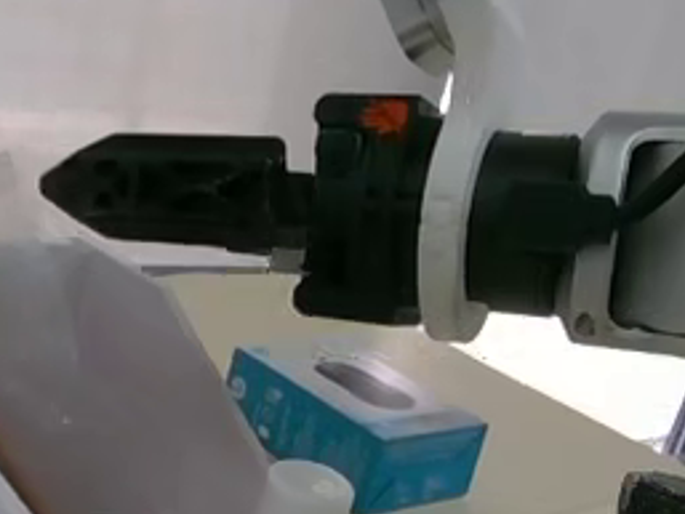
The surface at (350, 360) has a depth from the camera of 629 millimetres.
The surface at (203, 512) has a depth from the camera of 325 millimetres.
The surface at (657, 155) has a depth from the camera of 271 millimetres.
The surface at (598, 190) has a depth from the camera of 265 millimetres.
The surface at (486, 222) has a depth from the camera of 270 millimetres.
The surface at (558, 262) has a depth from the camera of 273 millimetres.
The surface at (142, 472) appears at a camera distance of 347 millimetres.
